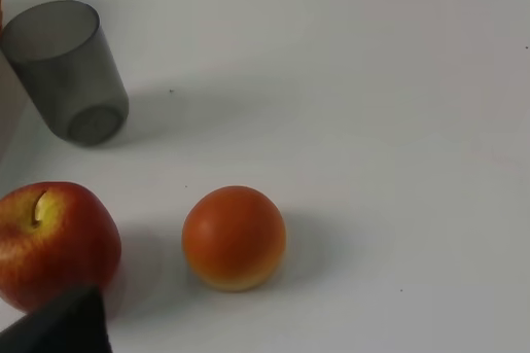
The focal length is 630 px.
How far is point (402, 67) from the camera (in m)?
0.56
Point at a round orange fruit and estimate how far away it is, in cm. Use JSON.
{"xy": [234, 238], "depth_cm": 38.9}
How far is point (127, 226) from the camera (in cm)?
45.5
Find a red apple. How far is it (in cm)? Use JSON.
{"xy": [51, 244], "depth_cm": 36.4}
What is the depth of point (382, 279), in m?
0.42
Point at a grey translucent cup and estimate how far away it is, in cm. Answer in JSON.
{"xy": [67, 74], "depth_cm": 45.5}
